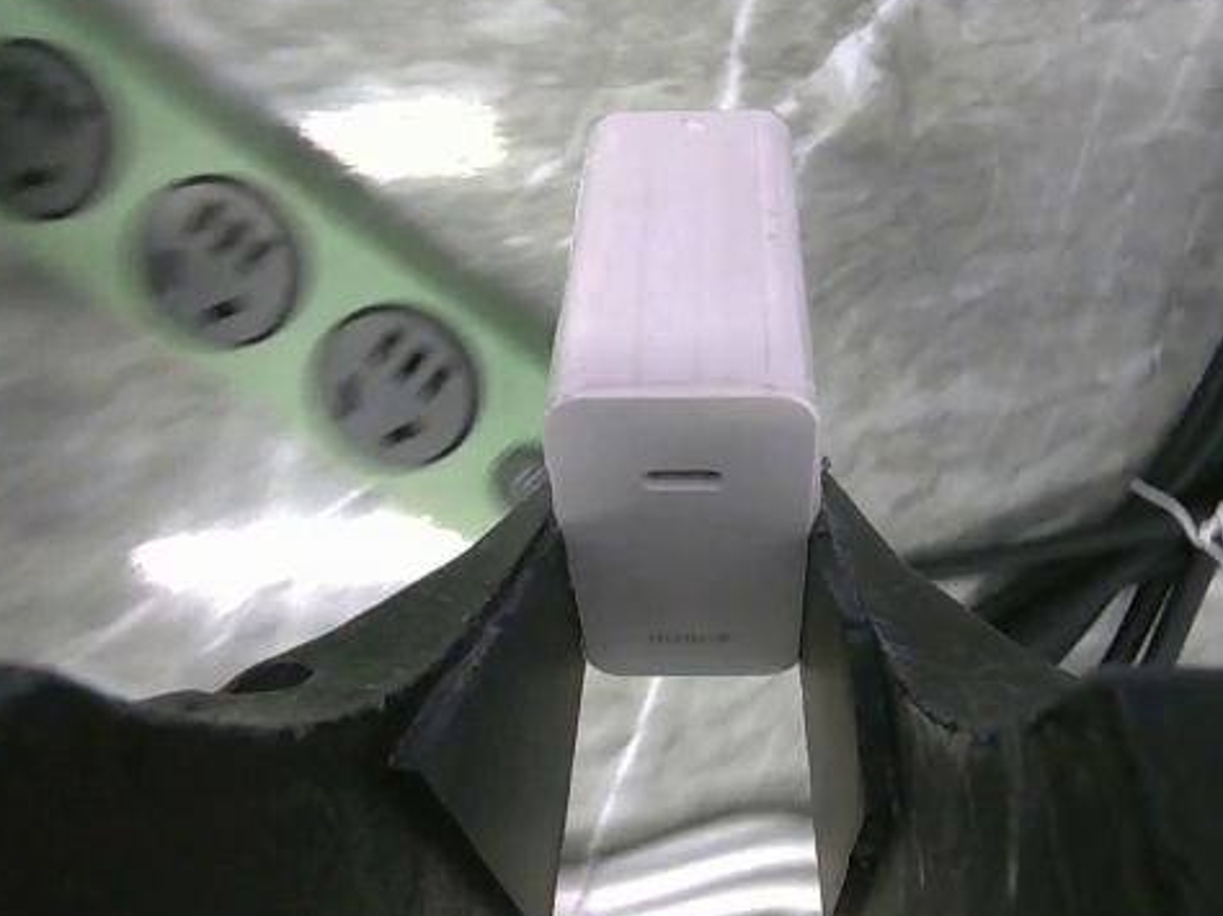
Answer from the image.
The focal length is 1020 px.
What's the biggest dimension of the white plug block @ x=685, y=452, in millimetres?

75

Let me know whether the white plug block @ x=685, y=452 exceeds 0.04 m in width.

no

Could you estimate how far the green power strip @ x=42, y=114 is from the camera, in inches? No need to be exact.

8

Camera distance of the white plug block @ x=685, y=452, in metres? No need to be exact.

0.11

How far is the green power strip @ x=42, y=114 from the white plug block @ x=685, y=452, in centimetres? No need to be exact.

18

